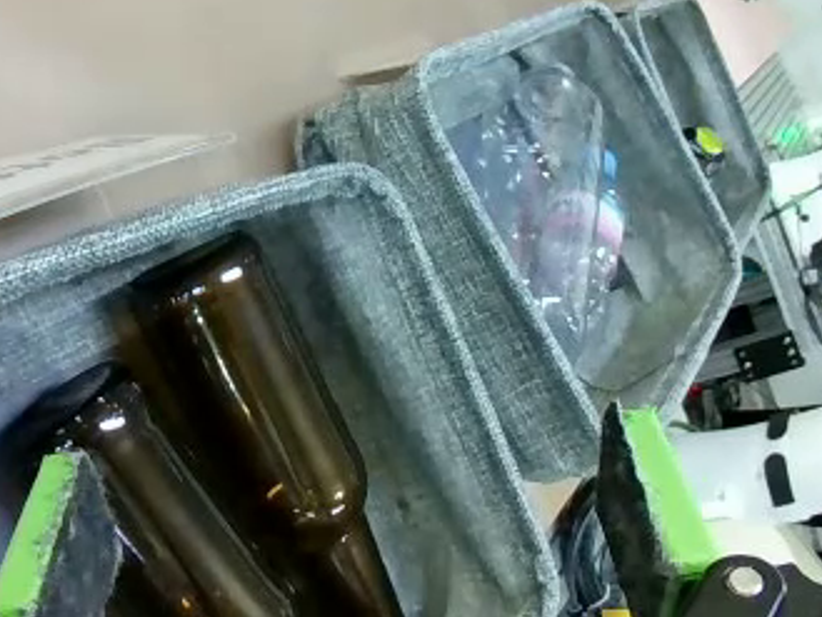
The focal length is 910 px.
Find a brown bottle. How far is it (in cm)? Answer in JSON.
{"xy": [211, 313], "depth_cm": 32.2}
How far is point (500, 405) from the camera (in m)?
0.403
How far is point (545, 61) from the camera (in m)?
0.633
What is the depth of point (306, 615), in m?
0.350
